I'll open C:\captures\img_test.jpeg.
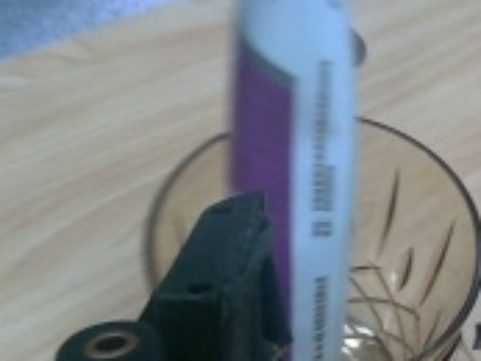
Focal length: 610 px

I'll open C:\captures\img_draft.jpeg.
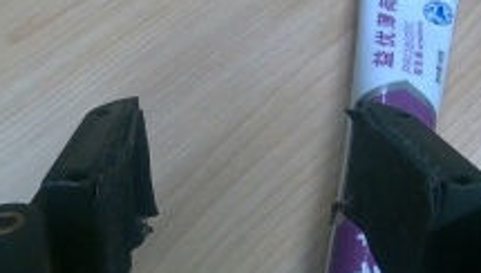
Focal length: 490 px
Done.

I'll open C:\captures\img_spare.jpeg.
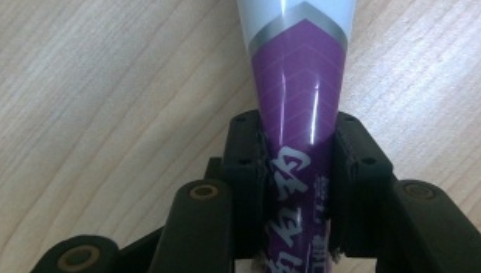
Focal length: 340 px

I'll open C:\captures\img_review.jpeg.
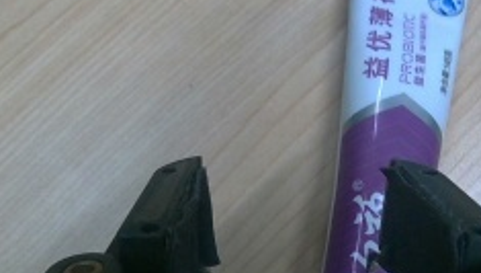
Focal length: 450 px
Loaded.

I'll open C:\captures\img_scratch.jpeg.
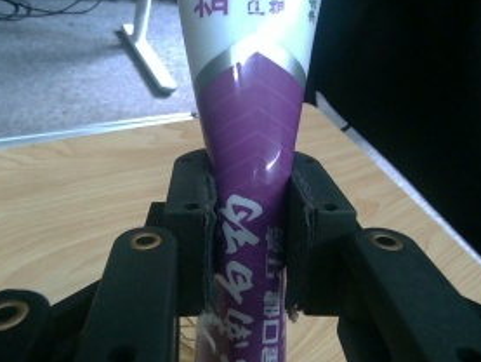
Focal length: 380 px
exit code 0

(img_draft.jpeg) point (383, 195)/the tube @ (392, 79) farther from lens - The tube @ (392, 79).
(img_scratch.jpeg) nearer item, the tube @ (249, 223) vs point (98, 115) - The tube @ (249, 223).
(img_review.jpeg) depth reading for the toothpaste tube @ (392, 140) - 140 millimetres.
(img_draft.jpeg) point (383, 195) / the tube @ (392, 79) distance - 117 millimetres.
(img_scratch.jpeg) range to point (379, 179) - 487 millimetres.
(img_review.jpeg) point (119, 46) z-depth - 177 millimetres.
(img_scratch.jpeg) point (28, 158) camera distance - 327 millimetres.
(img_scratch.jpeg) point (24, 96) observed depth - 1224 millimetres.
